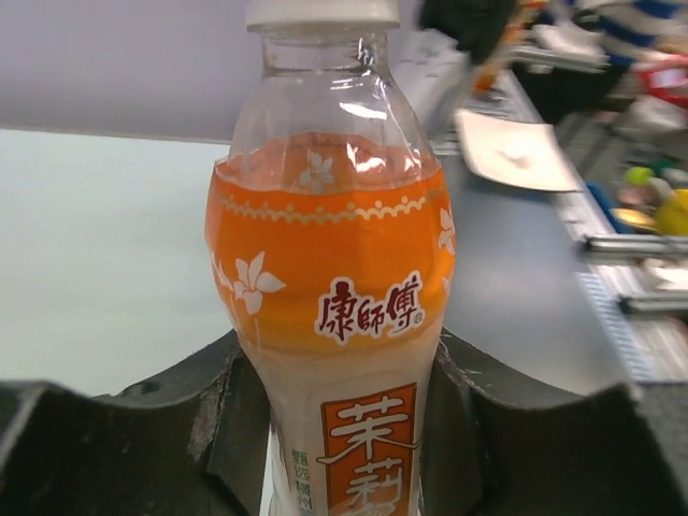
Find the depth of pixel x=590, y=244. Use cm. Round it. -> roughly 72 centimeters
Verify: pixel x=610, y=268 has smaller depth from the camera than pixel x=366, y=20. -> no
depth from camera for pixel x=242, y=359
Use cm. Round it. -> roughly 10 centimeters
How far would I have to move to get from pixel x=423, y=376 to pixel x=610, y=268 in a straight line in cm? Round it. -> roughly 75 centimeters
Checking: how far is pixel x=423, y=376 from my camera right now in cm? Round it. -> roughly 10 centimeters
